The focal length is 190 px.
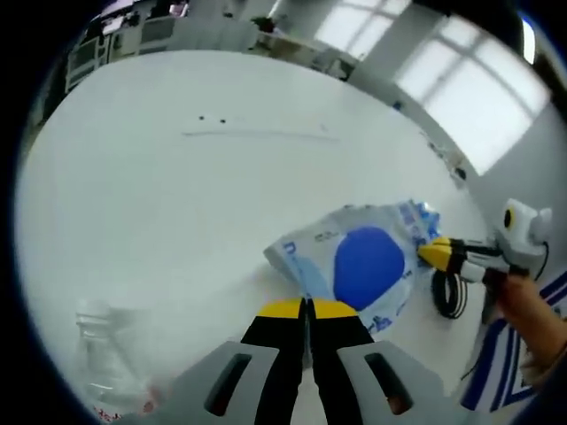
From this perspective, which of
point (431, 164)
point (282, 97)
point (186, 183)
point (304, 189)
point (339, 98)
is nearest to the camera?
point (186, 183)

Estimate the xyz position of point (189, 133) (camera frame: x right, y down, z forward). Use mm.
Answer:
(-147, -111, 193)

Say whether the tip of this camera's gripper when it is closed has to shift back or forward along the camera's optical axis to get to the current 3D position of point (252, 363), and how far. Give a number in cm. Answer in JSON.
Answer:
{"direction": "back", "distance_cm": 7.5}

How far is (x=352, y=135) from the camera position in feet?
1.273

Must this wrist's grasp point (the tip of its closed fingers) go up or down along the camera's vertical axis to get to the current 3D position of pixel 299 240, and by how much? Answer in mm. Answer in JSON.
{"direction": "up", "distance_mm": 34}

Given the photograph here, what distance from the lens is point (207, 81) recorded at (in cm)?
28.0

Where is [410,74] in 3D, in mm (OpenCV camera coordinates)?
(1423, -1897, 1624)

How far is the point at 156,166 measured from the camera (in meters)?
0.152

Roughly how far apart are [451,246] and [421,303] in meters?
0.097

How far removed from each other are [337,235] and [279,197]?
7.8 centimetres

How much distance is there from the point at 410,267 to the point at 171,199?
0.910ft

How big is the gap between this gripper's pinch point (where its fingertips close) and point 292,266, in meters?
0.018

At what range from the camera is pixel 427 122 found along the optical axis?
170.8cm

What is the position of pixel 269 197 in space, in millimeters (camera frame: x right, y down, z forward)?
(-35, -23, 198)

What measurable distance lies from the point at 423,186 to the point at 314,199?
399mm

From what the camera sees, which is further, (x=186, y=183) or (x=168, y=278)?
(x=186, y=183)

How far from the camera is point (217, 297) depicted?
0.413 ft

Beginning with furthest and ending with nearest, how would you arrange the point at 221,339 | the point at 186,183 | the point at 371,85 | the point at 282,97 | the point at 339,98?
the point at 371,85 > the point at 339,98 > the point at 282,97 > the point at 186,183 > the point at 221,339

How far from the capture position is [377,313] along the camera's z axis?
0.160 meters

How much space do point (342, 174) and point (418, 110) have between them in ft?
7.862

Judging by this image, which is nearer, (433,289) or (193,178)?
(193,178)

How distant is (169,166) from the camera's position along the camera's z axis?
159 mm

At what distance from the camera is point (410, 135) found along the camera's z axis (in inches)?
30.94

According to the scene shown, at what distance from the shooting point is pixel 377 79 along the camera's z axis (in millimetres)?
1269

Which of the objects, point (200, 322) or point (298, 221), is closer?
point (200, 322)

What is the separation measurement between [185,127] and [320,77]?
0.693 m

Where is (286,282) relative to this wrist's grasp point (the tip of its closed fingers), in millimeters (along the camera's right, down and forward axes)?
(-11, 5, 33)
